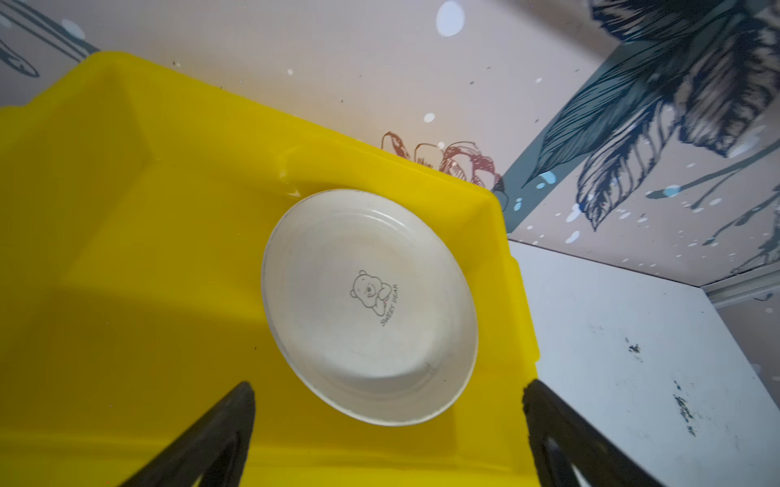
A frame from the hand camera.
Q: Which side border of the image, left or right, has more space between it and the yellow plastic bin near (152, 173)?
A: right
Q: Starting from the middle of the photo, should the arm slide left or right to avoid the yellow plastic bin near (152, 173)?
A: right
